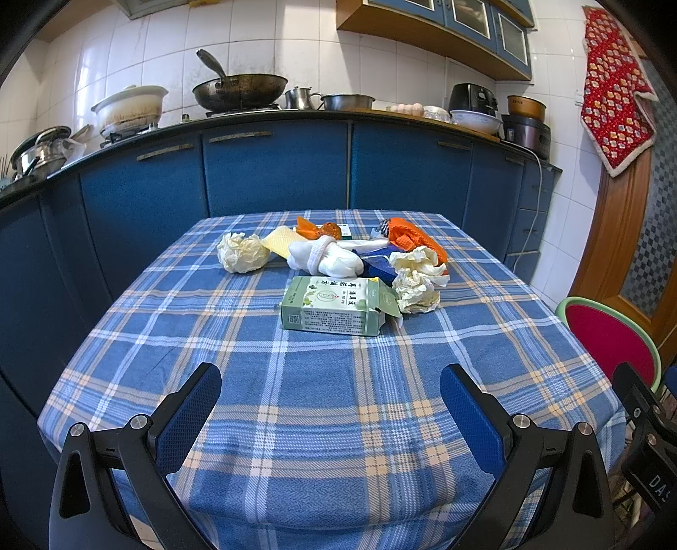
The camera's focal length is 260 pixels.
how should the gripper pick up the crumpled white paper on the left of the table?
Pinch gently from both sides
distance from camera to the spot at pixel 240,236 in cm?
roughly 30.7 centimeters
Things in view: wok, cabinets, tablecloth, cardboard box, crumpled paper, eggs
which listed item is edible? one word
Eggs
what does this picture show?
A two-jawed gripper faces a kitchen table with a plaid cloth, holding a cardboard box, crumpled paper and other small items, with blue cabinets and cookware behind.
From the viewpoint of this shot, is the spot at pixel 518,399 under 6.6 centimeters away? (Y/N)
N
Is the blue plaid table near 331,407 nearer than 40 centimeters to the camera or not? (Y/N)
Y
